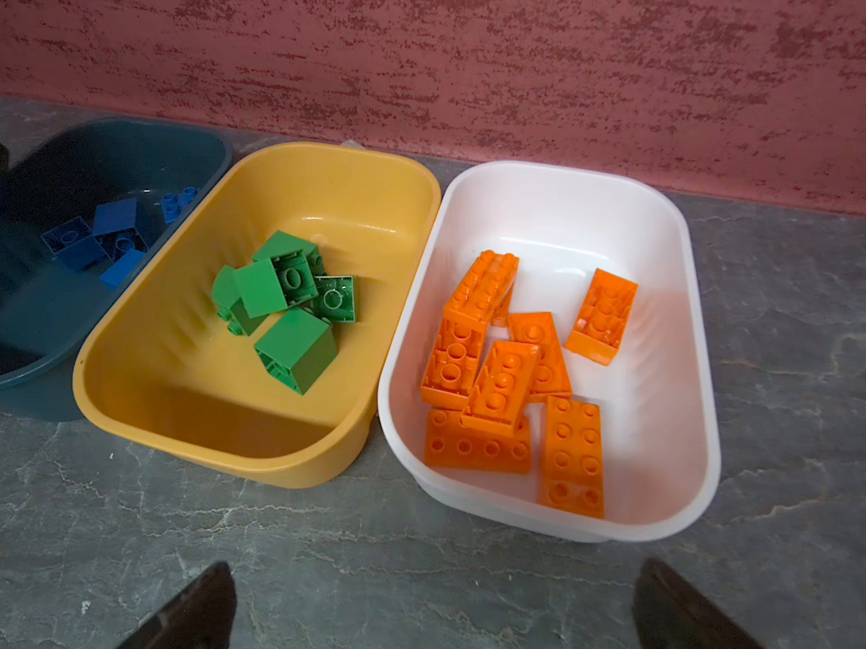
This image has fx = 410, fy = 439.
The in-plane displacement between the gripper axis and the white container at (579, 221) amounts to 12 centimeters to the right and 3 centimeters up.
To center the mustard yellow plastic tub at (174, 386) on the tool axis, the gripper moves 17 centimeters to the left and 6 centimeters down.
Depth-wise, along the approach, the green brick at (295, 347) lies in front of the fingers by 17 centimeters.
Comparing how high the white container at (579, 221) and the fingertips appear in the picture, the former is higher.
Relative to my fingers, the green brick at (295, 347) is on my left.
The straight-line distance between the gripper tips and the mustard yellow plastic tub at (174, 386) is 25 centimeters.
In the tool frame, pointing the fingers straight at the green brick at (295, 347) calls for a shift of 8 centimeters to the left and 3 centimeters down.
